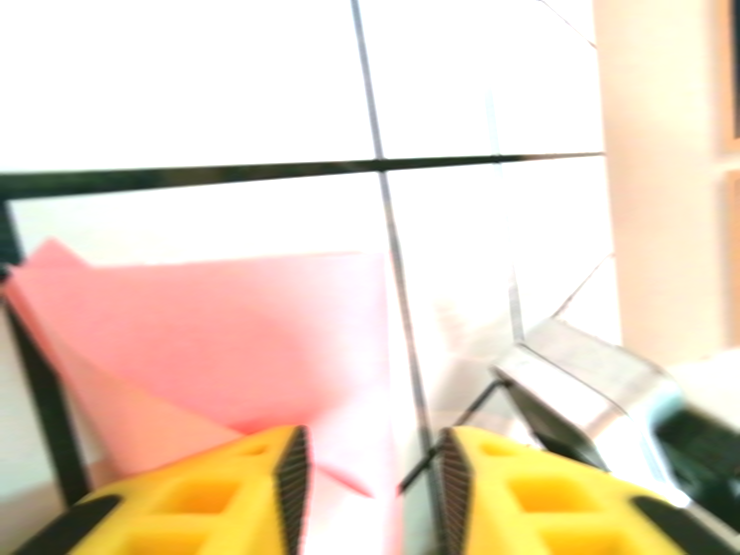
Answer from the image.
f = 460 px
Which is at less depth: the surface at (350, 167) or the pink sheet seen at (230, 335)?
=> pink sheet seen at (230, 335)
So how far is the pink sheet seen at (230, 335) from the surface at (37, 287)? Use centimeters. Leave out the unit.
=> 3.6
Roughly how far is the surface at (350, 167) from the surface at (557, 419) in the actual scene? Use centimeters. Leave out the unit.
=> 8.6
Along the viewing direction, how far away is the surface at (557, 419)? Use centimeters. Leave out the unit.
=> 10.7
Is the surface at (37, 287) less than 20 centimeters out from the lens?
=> Yes.
